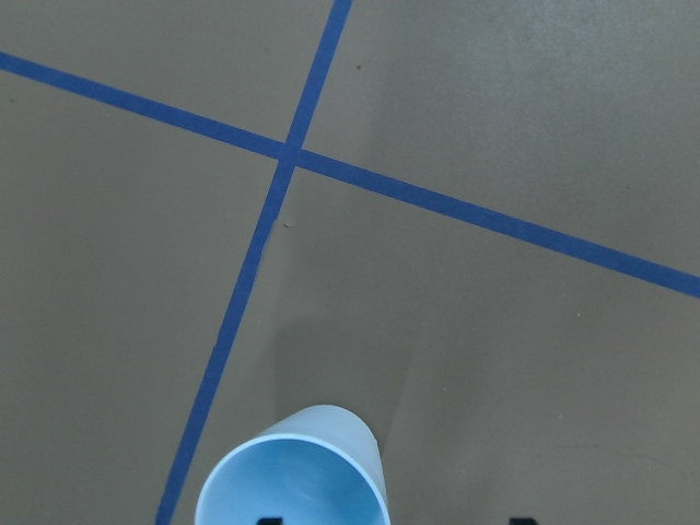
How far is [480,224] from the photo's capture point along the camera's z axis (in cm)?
26.7

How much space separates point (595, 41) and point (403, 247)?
0.15 metres

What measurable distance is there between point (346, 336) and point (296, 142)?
4.34 inches

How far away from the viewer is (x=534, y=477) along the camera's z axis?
263 mm

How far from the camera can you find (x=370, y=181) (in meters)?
0.28

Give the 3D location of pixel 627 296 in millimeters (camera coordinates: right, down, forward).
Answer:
(142, 19, 258)

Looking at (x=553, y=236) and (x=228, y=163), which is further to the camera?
(x=228, y=163)

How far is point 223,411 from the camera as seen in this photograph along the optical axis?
284 mm

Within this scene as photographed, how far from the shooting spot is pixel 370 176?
0.28m

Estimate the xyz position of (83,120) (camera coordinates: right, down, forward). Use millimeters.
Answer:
(-157, -82, 296)

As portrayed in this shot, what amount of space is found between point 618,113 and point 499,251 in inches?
3.65

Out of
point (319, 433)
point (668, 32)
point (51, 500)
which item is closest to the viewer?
point (319, 433)

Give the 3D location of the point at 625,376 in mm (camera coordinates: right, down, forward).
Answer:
(141, 59, 258)

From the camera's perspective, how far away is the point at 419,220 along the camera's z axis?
0.27 metres

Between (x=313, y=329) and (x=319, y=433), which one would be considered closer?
(x=319, y=433)

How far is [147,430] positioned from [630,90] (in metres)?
0.32

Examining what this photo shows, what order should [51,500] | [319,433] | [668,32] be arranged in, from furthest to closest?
1. [51,500]
2. [668,32]
3. [319,433]

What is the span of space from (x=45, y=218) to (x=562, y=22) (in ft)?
1.02

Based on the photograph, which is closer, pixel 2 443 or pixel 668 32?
pixel 668 32

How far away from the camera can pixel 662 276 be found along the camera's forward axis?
0.840ft

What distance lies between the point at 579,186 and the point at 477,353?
4.01 inches

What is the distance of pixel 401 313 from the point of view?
0.892 feet

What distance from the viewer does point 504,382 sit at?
10.43 inches
